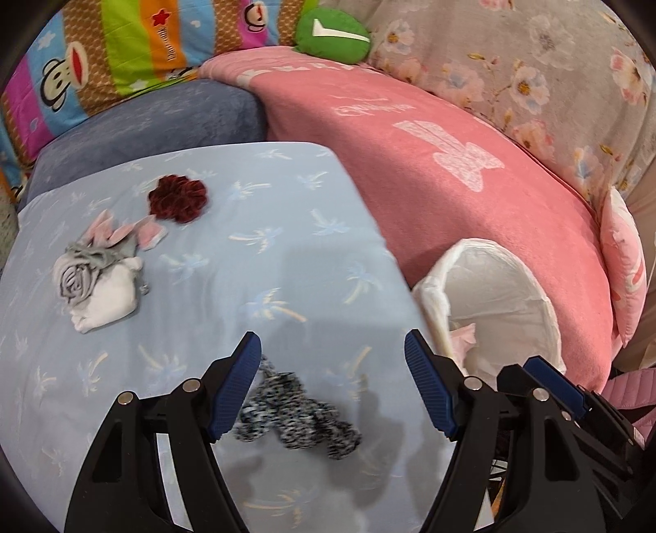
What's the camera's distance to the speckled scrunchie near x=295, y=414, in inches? 5.9
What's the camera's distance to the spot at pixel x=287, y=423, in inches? 5.8
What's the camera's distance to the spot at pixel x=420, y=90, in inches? 29.7
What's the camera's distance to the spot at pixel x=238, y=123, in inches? 22.6
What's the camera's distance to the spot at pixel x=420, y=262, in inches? 17.0
